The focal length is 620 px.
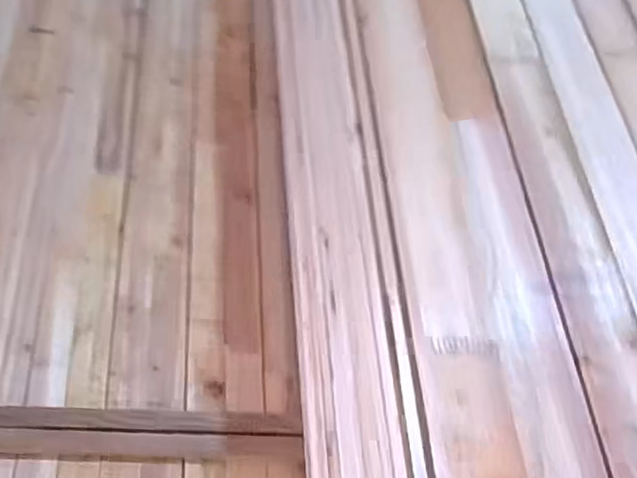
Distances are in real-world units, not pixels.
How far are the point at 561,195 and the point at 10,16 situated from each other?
0.957 metres

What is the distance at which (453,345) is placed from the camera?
423mm

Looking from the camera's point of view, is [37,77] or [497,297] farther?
[37,77]

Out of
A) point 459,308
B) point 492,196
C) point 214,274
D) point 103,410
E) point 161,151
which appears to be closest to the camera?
point 459,308

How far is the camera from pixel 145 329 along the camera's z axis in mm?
796

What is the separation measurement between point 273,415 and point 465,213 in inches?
15.58

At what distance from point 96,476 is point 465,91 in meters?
0.559

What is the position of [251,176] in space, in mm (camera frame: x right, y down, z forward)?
(-109, -95, 972)

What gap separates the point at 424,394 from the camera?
0.412 m

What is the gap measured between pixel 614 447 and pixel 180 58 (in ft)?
2.944

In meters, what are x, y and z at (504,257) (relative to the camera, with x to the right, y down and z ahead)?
(0.126, 0.016, 0.476)

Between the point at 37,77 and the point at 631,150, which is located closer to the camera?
the point at 631,150

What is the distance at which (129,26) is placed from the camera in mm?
1093

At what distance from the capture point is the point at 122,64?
1.041 meters

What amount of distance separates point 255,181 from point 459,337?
1.938 feet

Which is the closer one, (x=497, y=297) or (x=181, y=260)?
(x=497, y=297)

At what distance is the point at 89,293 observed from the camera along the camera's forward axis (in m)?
0.801

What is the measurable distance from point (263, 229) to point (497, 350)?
0.534 m

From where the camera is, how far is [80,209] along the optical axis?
2.857ft

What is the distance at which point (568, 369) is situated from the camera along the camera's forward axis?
437 mm

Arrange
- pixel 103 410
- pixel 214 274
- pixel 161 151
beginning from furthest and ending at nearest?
pixel 161 151 > pixel 214 274 > pixel 103 410

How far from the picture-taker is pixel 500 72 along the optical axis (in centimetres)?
58.6

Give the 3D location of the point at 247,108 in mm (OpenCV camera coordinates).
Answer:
(-123, -211, 1041)
